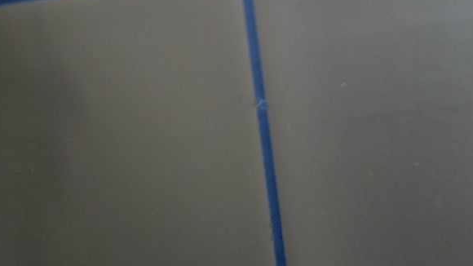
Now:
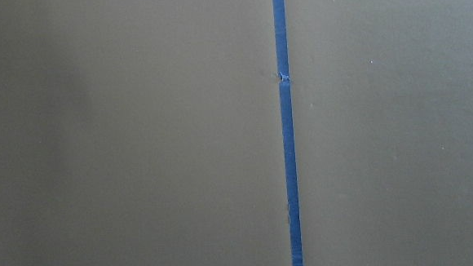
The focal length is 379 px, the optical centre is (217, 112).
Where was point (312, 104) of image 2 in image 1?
[289, 127]
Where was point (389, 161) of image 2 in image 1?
[365, 178]
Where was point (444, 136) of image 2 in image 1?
[416, 152]
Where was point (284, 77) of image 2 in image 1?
[261, 101]
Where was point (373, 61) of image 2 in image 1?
[344, 84]
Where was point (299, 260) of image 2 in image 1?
out of view
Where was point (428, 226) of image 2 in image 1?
[406, 239]
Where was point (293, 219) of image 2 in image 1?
[276, 236]
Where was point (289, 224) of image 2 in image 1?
[272, 242]
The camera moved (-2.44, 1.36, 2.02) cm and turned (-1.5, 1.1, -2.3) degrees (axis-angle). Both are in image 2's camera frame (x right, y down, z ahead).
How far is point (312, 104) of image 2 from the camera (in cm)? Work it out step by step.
Same point in image 1: (289, 127)
Lens distortion: small
With the camera's turn undone = (289, 127) rotated by (1.5, -1.1, 2.3) degrees = (281, 120)
Shift in x = 281 − 312 = -31 px
Pixels from centre = 281 − 217 = 64 px
Depth = (focal length × move right − pixels from centre × move ahead) / shift = (379 × (-2.44) − 64 × 2.02) / (-31) = (-924.76 − 129.28) / (-31) = -1054.04 / (-31) = 34.0 cm
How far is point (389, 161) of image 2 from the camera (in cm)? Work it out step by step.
Same point in image 1: (365, 178)
Lens distortion: small
With the camera's turn undone = (365, 178) rotated by (1.5, -1.1, 2.3) degrees = (354, 173)
Shift in x = 354 − 389 = -35 px
Pixels from centre = 354 − 217 = 137 px
Depth = (focal length × move right − pixels from centre × move ahead) / shift = (379 × (-2.44) − 137 × 2.02) / (-35) = (-924.76 − 276.74) / (-35) = -1201.5 / (-35) = 34.3 cm
